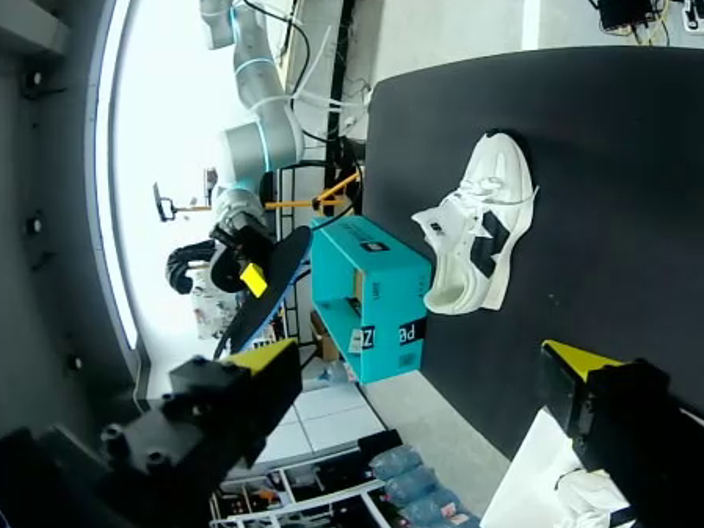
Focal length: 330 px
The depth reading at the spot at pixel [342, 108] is 316.5 centimetres.
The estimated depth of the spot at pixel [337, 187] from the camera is 275.7 centimetres.
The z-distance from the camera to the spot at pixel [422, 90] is 63.4 centimetres.
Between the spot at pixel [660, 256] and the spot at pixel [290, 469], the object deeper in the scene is the spot at pixel [290, 469].
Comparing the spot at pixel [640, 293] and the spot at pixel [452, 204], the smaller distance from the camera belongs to the spot at pixel [640, 293].
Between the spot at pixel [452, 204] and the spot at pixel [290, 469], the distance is 305.1 centimetres.
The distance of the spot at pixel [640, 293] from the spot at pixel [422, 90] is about 58.6 centimetres.
